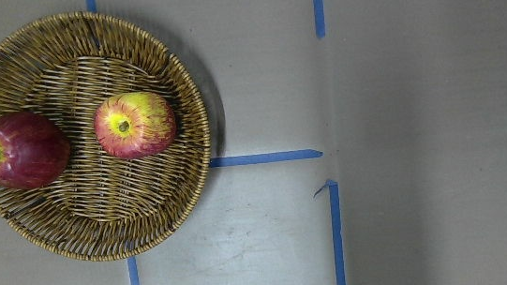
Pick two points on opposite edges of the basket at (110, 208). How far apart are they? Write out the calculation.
Physical span ≈ 24.2 cm
Edges: (102, 15), (102, 260)
Span in the image = 260 - 15 = 245 px
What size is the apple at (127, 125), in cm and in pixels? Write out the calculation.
Physical span ≈ 7.2 cm
Edges: (96, 131), (174, 118)
Span in the image = √((174 - 96)² + (131 - 118)²) = 79 px
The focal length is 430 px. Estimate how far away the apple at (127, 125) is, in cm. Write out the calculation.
Depth = focal length × physical span / span in the image = 430 × 7.2 / 79 = 39.2 cm
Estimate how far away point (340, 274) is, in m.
0.49
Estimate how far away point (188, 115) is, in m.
0.45
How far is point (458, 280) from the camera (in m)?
0.48
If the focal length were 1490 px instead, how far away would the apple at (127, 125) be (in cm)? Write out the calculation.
Depth = focal length × physical span / span in the image = 1490 × 7.2 / 79 = 135.8 cm
